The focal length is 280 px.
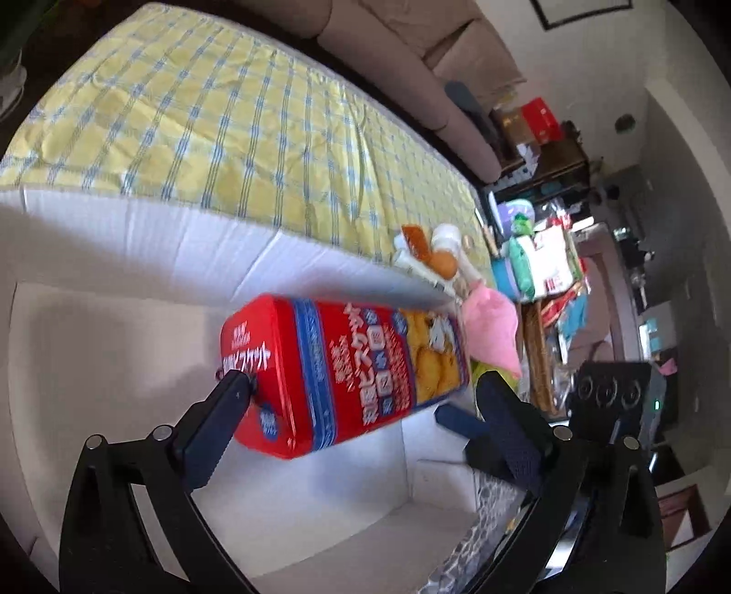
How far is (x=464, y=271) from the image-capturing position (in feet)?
1.349

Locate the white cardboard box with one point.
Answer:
[114,329]

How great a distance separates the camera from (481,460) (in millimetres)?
101

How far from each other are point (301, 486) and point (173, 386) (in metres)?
0.102

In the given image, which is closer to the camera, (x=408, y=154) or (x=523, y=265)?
(x=408, y=154)

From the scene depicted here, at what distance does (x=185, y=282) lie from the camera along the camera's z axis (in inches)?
4.72

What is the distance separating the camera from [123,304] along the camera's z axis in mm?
108

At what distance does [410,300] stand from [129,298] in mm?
180

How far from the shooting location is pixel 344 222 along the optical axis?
255 mm

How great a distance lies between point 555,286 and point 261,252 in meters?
0.794

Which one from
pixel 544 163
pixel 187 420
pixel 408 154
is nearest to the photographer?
pixel 187 420

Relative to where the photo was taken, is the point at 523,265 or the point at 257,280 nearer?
the point at 257,280

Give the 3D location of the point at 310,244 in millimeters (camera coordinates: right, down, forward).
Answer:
(-24, -23, 127)

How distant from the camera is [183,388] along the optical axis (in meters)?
0.122

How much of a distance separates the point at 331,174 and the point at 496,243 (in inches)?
20.83

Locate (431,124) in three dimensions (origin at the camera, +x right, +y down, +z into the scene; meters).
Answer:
(0.273, -0.681, 0.955)

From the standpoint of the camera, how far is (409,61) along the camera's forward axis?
0.777 meters

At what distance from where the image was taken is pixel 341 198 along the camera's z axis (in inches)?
10.27
